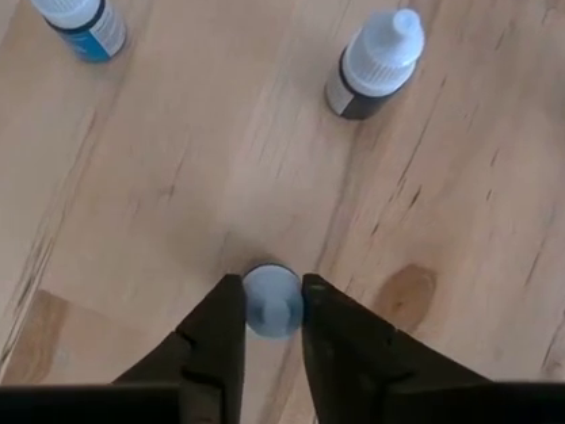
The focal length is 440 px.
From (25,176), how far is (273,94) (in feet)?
0.28

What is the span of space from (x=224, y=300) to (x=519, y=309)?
10.4cm

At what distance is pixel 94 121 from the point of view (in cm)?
13.8

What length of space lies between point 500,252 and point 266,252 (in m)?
0.07

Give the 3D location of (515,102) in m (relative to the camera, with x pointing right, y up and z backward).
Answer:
(0.074, 0.035, -0.149)

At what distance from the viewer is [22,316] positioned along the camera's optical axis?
0.437ft

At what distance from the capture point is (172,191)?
139mm

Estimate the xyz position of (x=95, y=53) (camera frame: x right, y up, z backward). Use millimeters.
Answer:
(-58, 50, -132)

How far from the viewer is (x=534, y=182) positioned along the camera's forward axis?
0.485ft

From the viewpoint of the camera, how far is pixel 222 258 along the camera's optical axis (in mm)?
139

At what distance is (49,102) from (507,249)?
15.5 cm

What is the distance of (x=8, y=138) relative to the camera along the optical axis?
0.14 meters

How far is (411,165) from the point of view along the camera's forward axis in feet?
0.48

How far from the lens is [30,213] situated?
13.5cm
